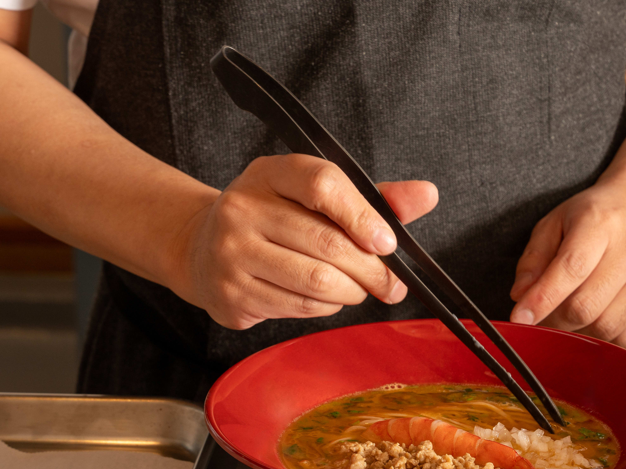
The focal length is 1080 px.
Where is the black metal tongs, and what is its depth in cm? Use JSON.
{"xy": [325, 147], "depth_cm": 52.2}
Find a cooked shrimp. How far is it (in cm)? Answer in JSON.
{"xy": [446, 440], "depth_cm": 51.6}
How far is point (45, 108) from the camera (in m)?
0.64
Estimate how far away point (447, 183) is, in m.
0.69
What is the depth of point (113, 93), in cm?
70.4
